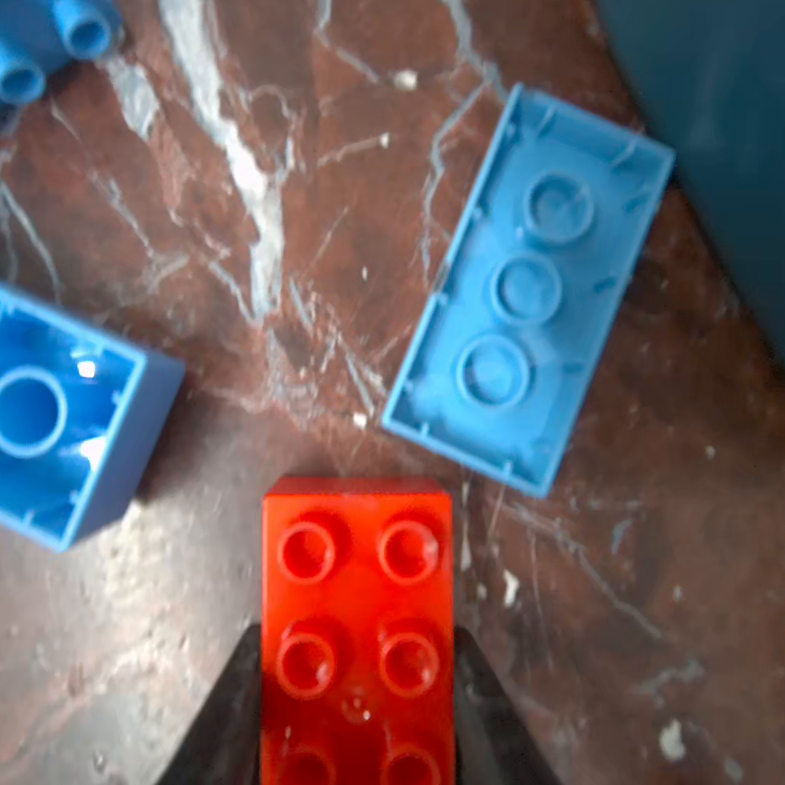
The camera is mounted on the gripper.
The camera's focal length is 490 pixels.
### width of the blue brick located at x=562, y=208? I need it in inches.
Something like 1.3 in.

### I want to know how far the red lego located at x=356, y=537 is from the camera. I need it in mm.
It's about 79 mm away.

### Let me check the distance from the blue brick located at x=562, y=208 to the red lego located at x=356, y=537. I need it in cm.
6.8 cm

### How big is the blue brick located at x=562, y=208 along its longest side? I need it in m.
I'd say 0.063 m.

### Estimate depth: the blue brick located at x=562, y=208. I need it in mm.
Maybe 92 mm.

